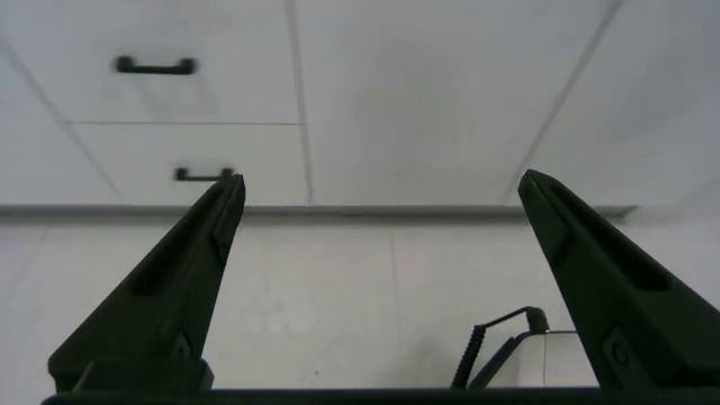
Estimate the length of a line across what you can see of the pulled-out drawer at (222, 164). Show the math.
Physical span ≈ 36.2 cm
Edges: (100, 164), (303, 164)
Span in the image = 303 - 100 = 203 px
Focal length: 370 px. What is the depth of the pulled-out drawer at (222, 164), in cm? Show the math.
Distance from the camera = focal length · physical span / span in the image = 370 · 36.2 / 203 = 66.0 cm
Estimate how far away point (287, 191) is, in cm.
70.8
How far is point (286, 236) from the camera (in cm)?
81.8
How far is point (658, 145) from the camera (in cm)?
62.8
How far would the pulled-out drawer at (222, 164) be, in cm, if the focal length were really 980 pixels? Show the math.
Distance from the camera = focal length · physical span / span in the image = 980 · 36.2 / 203 = 174.8 cm
